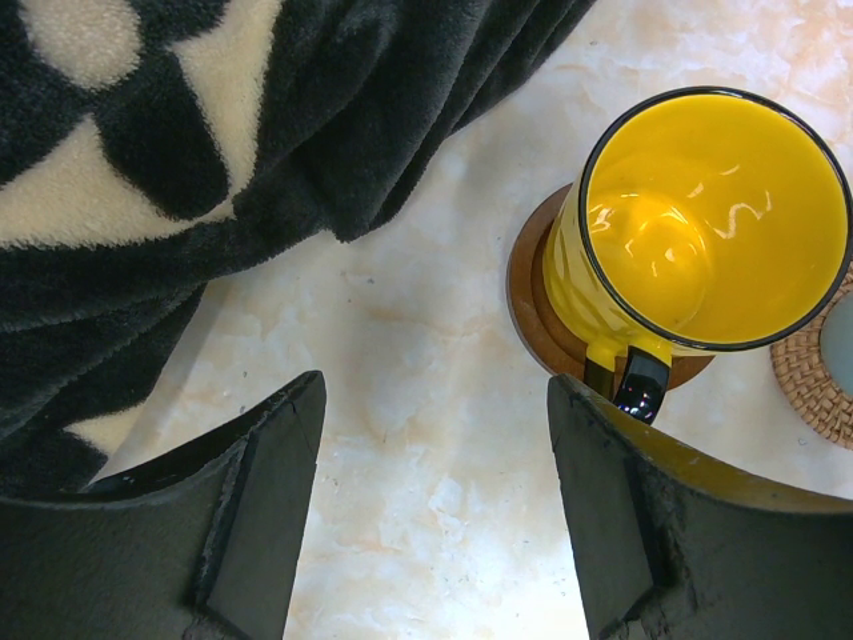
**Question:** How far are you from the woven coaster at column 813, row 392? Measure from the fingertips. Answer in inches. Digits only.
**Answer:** 8.1

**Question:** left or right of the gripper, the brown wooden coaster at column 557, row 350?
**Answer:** right

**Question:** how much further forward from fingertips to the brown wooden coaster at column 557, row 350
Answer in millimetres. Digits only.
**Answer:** 66

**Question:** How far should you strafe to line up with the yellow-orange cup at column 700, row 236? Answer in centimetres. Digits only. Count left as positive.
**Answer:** -12.2

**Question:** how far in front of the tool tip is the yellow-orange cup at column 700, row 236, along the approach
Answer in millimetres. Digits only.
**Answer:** 104

